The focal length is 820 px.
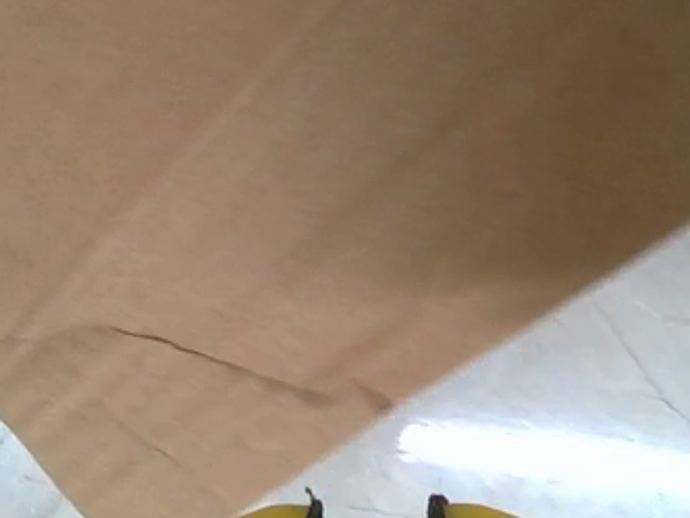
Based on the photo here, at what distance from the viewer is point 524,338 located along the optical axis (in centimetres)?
15.5

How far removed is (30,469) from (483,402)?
163 millimetres

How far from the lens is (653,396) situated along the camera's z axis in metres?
0.146

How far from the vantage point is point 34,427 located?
0.551 ft

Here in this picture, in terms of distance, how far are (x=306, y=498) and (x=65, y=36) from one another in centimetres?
12.2

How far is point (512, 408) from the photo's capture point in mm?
162

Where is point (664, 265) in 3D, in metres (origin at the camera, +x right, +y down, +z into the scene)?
(0.054, 0.001, 0.137)

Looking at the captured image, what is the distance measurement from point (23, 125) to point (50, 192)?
0.012 metres

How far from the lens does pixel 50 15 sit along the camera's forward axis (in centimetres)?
12.8

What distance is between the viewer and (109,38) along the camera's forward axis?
0.125 m

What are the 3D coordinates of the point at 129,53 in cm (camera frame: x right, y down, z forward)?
(-3.3, -3.1, 12.4)

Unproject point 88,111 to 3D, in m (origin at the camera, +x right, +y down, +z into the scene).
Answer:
(-0.041, -0.024, 0.132)

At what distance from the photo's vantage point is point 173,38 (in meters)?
0.120

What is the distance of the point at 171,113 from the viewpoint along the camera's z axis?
0.411 ft

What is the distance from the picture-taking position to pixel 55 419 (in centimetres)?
16.5
